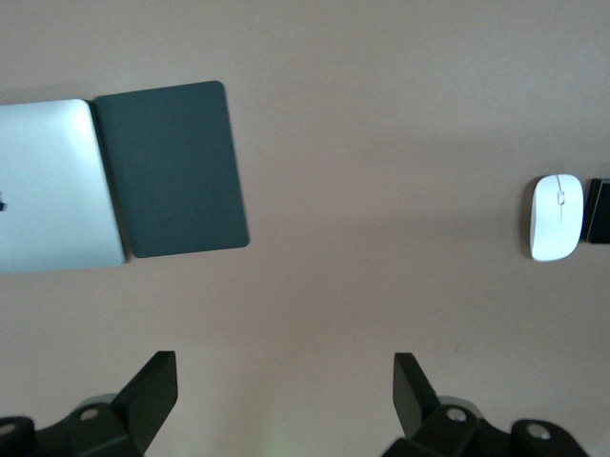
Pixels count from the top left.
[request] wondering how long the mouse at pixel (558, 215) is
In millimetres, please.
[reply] 113 millimeters
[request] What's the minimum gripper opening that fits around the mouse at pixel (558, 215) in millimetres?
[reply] 62 millimeters
